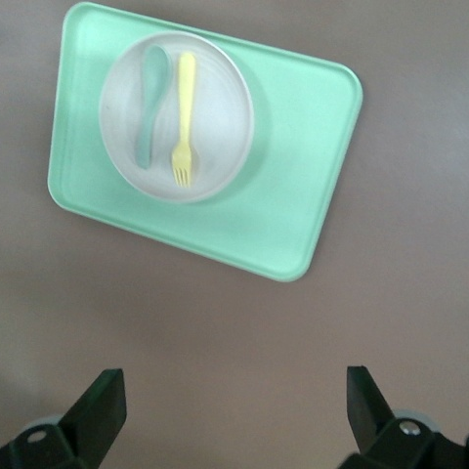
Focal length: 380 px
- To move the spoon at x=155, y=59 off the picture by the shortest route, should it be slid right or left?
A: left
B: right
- A
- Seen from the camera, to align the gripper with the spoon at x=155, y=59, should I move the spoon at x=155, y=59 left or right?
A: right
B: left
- A
